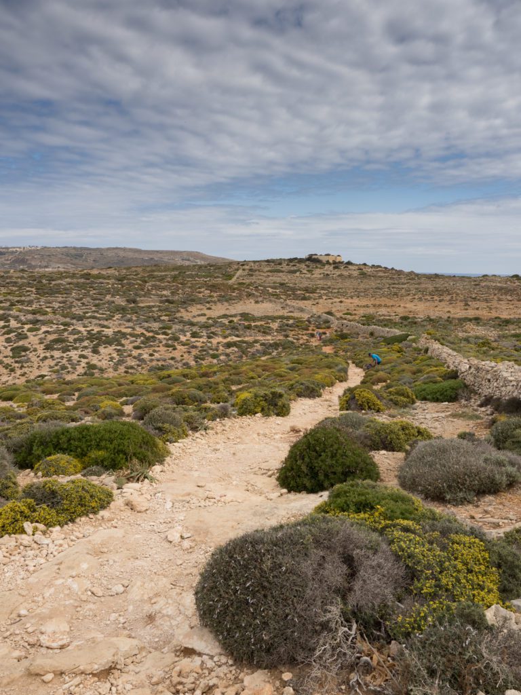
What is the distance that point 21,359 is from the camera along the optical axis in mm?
29484

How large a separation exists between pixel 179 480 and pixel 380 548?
5.14m

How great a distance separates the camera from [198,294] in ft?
205

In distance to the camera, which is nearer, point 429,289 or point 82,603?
point 82,603

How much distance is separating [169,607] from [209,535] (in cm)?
152

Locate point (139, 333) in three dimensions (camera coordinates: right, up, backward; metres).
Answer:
(-11.32, 1.30, -37.53)

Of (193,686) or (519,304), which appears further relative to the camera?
(519,304)

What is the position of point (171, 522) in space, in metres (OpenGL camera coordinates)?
(-1.41, -2.78, -6.39)

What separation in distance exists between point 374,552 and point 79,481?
17.0 feet

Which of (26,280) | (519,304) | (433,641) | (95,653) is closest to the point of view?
(433,641)

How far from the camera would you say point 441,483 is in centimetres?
679

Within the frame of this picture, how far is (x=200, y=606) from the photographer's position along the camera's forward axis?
400cm

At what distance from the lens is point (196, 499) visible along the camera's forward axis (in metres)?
7.33

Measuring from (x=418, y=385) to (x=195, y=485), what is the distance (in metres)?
11.6

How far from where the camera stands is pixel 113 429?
8.85 metres

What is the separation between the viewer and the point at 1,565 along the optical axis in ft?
17.2

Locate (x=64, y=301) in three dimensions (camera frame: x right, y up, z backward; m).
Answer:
(-23.13, 5.39, -47.31)

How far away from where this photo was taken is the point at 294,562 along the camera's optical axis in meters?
3.82

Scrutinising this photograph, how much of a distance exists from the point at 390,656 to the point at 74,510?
5.08 metres

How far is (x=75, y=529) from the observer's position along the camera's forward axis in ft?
20.2

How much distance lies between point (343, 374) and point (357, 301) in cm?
4353

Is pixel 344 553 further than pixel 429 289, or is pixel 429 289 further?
pixel 429 289

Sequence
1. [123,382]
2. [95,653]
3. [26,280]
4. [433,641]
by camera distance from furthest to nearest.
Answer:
[26,280], [123,382], [95,653], [433,641]
